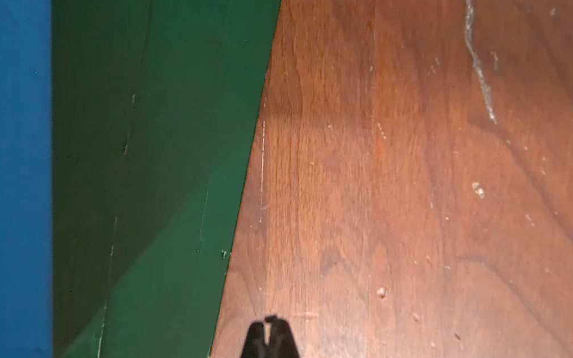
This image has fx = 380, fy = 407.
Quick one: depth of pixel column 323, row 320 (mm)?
I'd estimate 198 millimeters.
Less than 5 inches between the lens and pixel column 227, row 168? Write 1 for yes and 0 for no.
0
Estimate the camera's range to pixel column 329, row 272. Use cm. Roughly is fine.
Its depth is about 19 centimeters.
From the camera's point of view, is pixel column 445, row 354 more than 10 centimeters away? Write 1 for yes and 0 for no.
1
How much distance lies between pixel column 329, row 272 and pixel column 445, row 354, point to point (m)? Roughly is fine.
Straight line: 0.06 meters.
